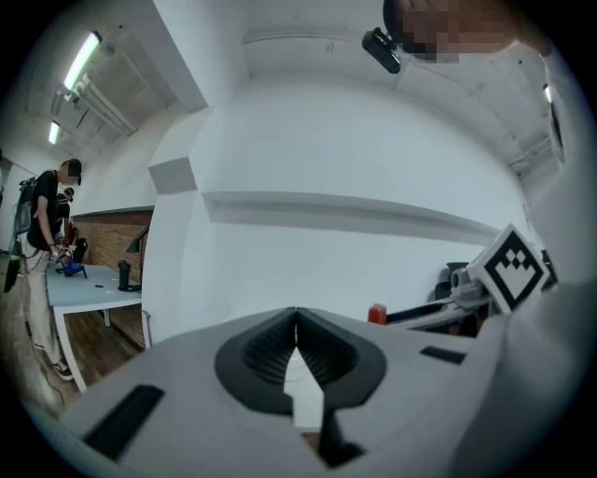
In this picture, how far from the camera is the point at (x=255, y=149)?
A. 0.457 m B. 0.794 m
B.
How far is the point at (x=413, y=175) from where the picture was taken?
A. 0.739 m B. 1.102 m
A.
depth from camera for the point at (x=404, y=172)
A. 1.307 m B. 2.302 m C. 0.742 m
C.
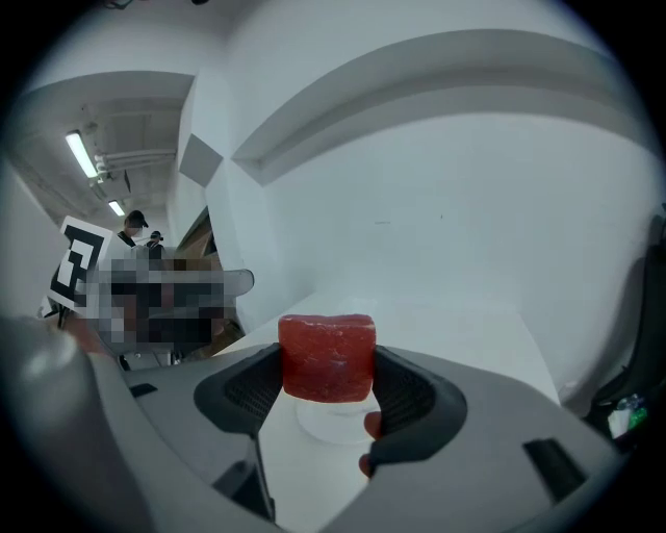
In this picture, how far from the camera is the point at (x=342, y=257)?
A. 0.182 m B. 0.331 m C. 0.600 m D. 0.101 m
C.
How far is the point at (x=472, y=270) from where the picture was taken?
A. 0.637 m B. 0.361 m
B.
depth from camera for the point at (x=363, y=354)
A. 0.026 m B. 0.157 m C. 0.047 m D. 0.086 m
D.
